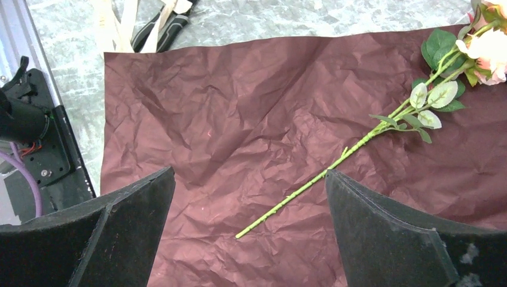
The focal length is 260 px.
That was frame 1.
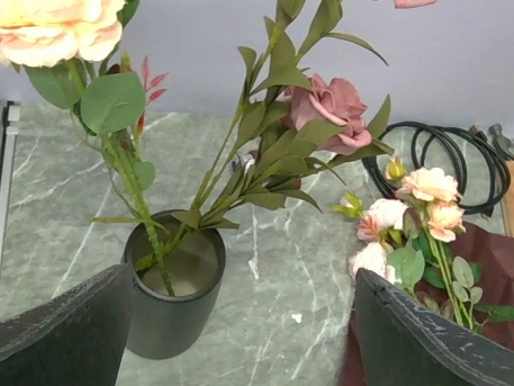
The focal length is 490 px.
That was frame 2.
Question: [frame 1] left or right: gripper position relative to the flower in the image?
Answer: left

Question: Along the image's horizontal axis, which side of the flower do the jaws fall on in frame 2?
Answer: right

